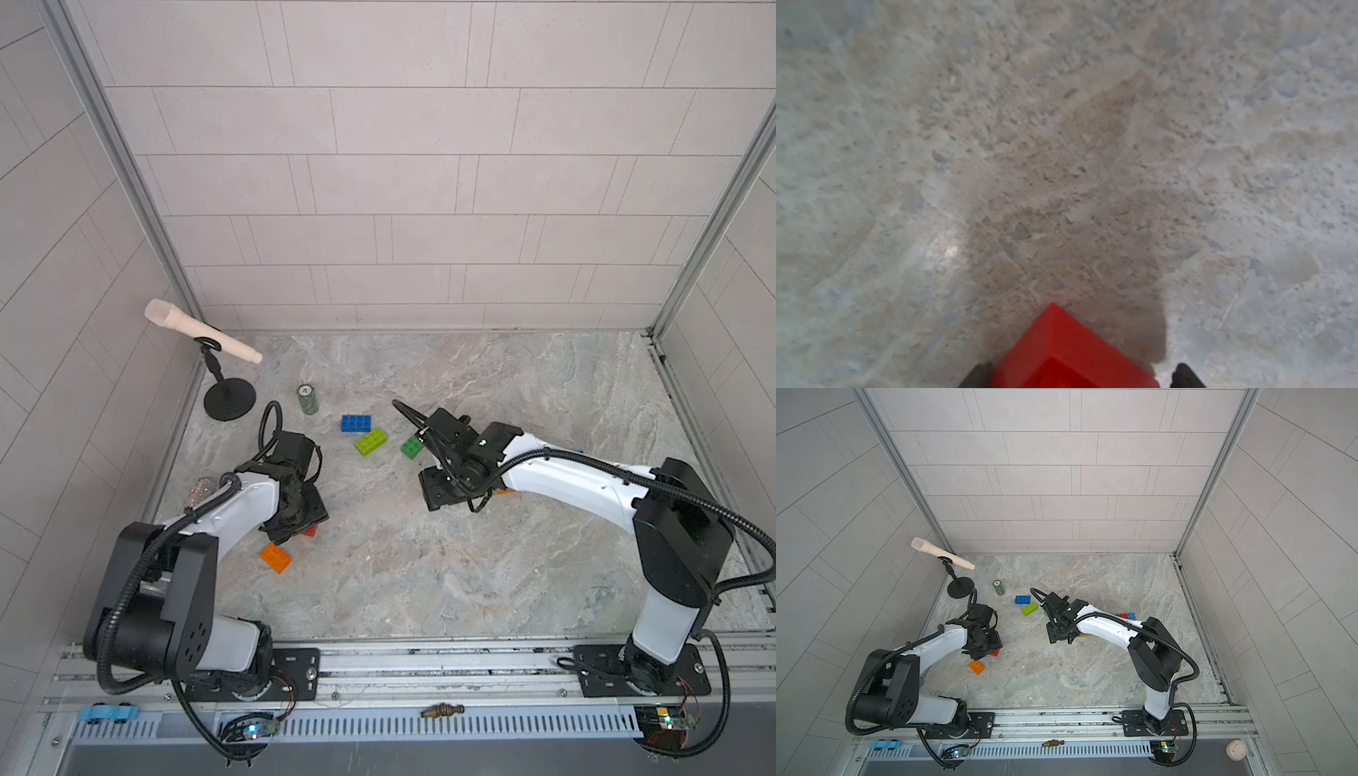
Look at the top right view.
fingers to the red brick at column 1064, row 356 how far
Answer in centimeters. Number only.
3
